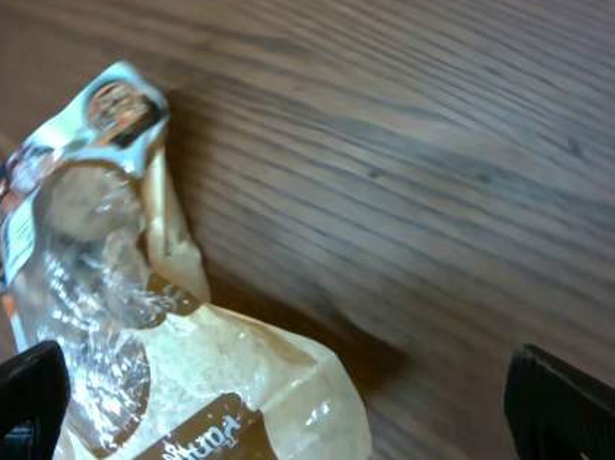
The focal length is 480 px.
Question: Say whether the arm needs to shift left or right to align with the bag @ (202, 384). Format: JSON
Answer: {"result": "left"}

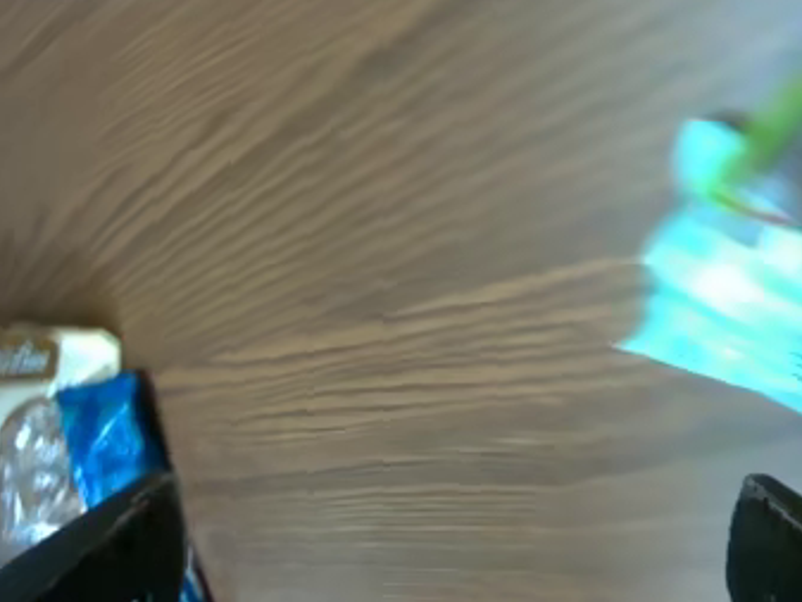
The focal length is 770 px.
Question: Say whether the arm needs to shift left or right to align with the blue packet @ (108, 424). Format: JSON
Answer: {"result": "left"}

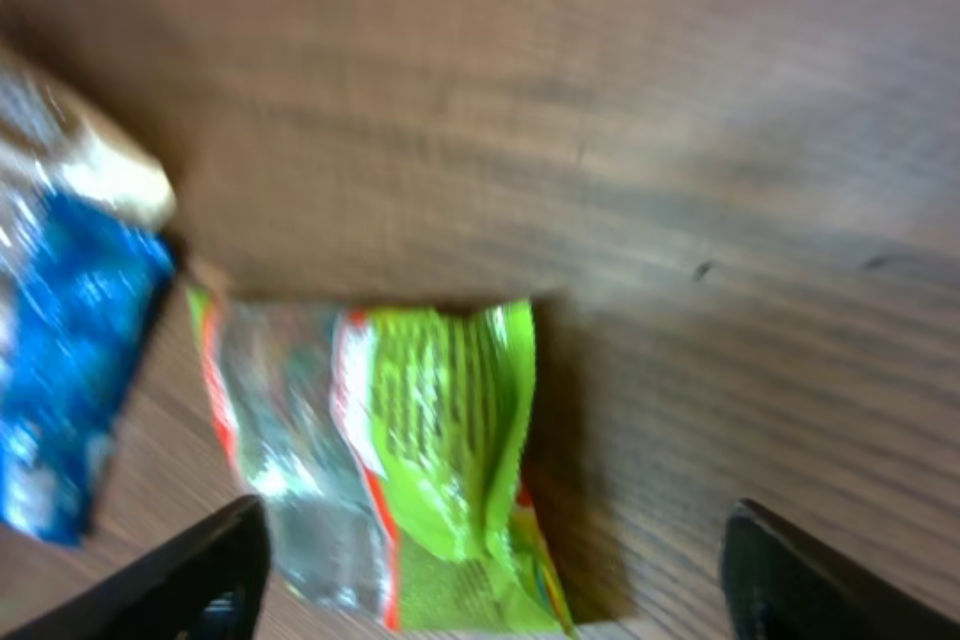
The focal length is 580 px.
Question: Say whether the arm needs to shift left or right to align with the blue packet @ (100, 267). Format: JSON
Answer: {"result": "left"}

